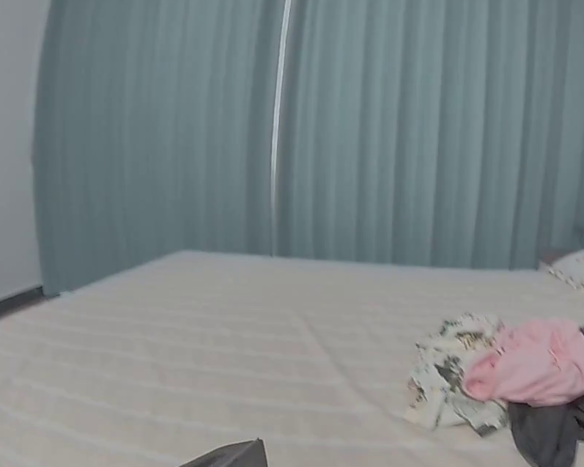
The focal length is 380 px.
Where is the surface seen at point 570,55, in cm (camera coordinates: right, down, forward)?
(126.7, -92.2, 142.0)

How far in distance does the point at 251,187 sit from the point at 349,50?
81.1 cm

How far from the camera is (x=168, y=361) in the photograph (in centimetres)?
72.1

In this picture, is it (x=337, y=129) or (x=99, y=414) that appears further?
(x=337, y=129)

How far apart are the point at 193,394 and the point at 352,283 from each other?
720 millimetres

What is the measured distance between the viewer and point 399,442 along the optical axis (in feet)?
1.467

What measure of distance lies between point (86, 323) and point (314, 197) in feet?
3.955

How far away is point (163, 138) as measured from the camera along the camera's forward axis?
208.2 centimetres

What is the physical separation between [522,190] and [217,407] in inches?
65.40

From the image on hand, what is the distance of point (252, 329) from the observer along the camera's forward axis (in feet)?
2.842

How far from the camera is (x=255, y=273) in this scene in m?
1.368

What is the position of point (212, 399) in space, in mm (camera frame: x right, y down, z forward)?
(-135, 252, 589)

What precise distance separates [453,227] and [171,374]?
57.17 inches

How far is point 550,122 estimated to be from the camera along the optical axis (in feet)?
4.956

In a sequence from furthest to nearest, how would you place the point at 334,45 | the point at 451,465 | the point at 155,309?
the point at 334,45 → the point at 155,309 → the point at 451,465

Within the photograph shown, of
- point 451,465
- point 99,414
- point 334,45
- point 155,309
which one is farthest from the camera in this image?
point 334,45

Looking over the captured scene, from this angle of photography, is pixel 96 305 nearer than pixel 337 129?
Yes

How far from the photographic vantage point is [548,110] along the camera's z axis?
59.05 inches

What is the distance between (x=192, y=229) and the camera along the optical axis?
2.105 m

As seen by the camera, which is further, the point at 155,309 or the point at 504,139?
the point at 504,139

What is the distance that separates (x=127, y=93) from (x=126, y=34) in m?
0.333

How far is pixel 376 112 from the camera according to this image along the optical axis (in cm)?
174.0

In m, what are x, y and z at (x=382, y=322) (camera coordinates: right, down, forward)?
(0.206, 0.214, 0.880)
